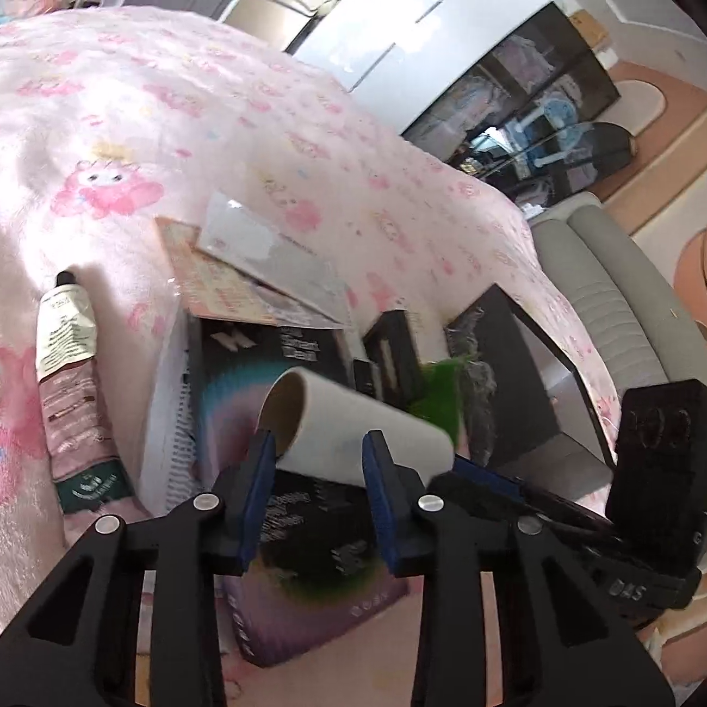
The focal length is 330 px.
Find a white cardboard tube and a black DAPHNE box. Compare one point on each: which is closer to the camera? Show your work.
White cardboard tube: pixel (320, 421), depth ≈ 12.4 cm
Black DAPHNE box: pixel (531, 423), depth ≈ 27.2 cm
Depths: 12.4 < 27.2
Closer: white cardboard tube
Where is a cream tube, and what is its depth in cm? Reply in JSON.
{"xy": [87, 470], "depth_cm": 10.6}
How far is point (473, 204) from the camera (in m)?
1.014
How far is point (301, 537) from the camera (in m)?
0.134
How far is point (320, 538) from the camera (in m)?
0.140
